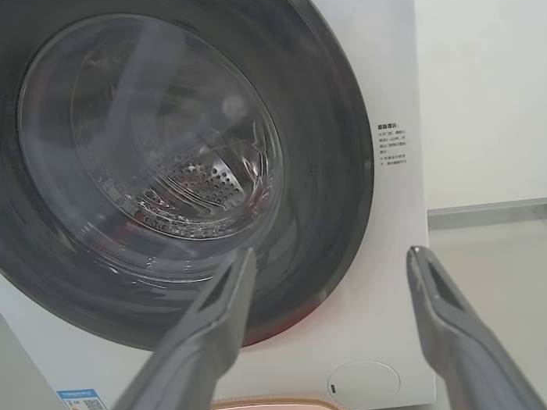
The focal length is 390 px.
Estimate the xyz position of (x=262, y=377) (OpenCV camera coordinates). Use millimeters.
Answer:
(-17, 253, 551)

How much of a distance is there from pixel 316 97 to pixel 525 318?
64.2 centimetres

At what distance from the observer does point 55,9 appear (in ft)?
1.31

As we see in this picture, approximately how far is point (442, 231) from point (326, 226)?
817 mm

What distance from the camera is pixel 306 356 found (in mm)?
527

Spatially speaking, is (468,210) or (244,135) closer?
(244,135)

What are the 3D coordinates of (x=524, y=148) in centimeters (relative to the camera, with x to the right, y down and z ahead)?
(64.8, -15.3, 92.1)

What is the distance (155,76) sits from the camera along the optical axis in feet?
1.48

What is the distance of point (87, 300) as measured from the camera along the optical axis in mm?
520

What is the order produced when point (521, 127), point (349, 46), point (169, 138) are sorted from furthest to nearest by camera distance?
point (521, 127) > point (169, 138) > point (349, 46)

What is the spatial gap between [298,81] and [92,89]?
0.23 metres

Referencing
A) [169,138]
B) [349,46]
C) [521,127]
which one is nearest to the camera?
[349,46]

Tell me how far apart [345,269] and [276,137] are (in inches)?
6.62

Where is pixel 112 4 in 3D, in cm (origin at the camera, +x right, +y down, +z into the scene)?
(-14.1, -17.8, 39.2)

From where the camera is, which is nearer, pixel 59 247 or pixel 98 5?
pixel 98 5

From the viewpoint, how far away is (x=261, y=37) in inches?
14.88

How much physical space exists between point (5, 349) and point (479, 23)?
137.7 centimetres

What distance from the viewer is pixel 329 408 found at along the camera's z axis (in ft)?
1.48

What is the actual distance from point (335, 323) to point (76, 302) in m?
0.33

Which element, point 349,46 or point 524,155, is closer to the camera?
point 349,46

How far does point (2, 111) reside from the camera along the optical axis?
457 millimetres

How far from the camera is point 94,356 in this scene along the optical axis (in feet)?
1.91

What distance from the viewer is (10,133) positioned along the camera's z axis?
46.9cm
